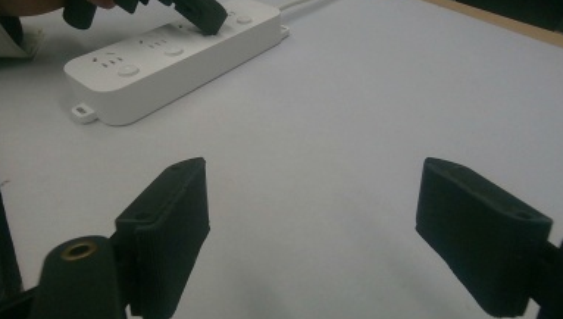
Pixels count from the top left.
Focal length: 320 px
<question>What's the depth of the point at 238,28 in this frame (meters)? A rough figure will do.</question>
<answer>0.29 m</answer>
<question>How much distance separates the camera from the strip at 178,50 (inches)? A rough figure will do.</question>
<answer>10 in</answer>
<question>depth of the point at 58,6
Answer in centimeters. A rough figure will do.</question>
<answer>28 cm</answer>
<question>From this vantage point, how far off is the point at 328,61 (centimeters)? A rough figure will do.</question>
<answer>32 cm</answer>
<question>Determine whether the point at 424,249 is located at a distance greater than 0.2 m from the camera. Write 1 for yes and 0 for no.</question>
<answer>0</answer>
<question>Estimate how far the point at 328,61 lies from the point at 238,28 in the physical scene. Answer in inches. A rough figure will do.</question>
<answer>4 in</answer>
